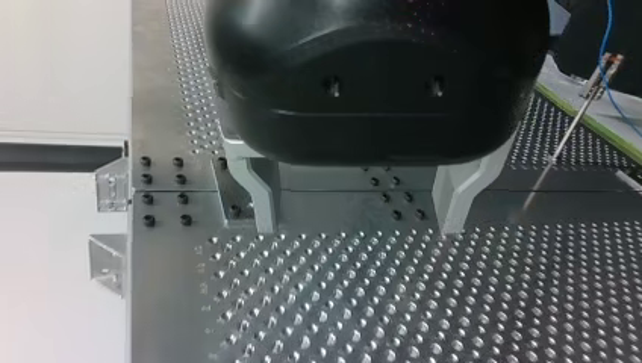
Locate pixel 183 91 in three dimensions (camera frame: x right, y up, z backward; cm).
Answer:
(-18.4, 13.5, -59.8)

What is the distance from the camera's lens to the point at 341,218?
1.500 feet

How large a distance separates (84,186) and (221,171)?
14.4 cm

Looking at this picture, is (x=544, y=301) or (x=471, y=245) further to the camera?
(x=471, y=245)

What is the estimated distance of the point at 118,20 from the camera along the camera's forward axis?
32.96 inches

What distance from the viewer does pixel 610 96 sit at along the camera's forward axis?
1.14 meters

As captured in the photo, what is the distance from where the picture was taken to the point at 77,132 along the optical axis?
52.0cm

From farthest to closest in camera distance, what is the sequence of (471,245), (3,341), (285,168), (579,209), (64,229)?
(579,209)
(285,168)
(471,245)
(64,229)
(3,341)

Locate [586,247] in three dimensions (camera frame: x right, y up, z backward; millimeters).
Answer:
(293, -58, -520)

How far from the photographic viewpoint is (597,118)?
927 mm

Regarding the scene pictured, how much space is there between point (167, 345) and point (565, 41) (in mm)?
1364

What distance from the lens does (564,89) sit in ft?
3.52

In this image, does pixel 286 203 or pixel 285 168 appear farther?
pixel 285 168

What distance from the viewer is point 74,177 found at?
0.48 m

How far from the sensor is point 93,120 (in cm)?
55.2

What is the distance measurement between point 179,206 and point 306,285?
139 mm

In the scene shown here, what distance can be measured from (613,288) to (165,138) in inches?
19.38

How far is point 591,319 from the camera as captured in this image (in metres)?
0.42

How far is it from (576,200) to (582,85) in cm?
74.1

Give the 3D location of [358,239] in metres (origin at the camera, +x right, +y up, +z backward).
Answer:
(0.030, -0.042, -0.437)

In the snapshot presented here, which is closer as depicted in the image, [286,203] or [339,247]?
[339,247]

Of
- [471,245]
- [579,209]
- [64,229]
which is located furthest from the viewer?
[579,209]

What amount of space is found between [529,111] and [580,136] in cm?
10.0
